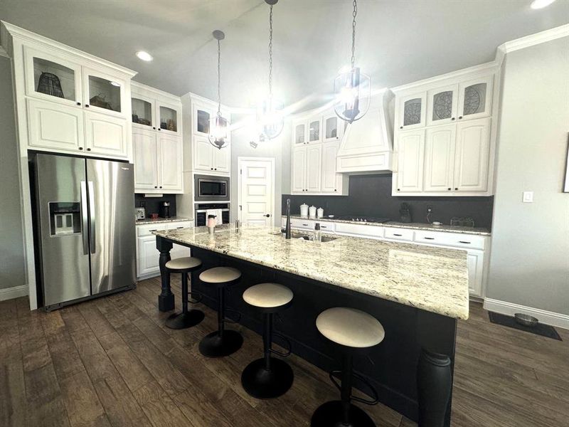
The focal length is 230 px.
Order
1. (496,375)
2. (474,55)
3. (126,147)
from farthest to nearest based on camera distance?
(126,147)
(474,55)
(496,375)

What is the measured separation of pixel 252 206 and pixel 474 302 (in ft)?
13.0

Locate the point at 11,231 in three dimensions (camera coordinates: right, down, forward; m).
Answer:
(-3.37, 0.22, 2.79)

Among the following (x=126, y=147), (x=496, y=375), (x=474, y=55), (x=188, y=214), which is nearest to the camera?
(x=496, y=375)

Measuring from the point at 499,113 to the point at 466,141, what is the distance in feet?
1.36

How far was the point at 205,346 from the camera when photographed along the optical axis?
74.7 inches

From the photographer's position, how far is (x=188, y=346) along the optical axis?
1.93 m

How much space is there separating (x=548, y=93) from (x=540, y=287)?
6.58 ft

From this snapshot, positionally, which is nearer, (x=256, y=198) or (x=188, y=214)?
(x=188, y=214)

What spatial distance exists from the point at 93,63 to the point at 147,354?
3386 mm

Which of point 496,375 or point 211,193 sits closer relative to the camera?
point 496,375

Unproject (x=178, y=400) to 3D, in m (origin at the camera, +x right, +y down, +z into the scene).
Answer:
(-0.67, 1.18, 1.42)

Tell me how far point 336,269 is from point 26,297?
155 inches

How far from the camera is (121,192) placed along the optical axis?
292cm

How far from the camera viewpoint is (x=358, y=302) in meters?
1.47

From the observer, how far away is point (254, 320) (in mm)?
2170

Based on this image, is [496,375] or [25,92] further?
[25,92]

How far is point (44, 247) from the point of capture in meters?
2.41

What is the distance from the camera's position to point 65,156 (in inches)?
102

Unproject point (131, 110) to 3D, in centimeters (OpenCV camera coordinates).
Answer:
(-217, -145, 319)

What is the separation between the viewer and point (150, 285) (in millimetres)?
3221

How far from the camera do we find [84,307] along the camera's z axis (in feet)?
8.54

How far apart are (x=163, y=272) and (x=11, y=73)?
301cm
